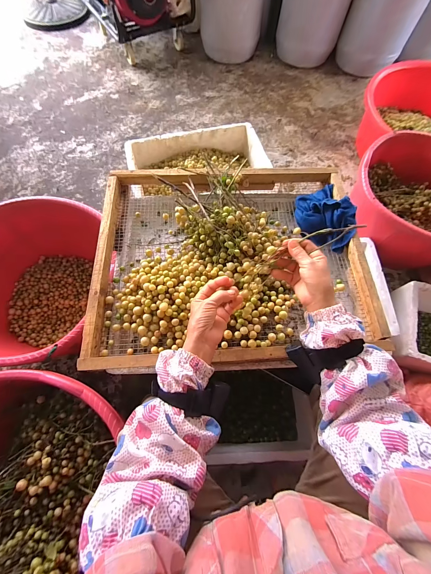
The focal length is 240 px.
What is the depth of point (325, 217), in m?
0.536
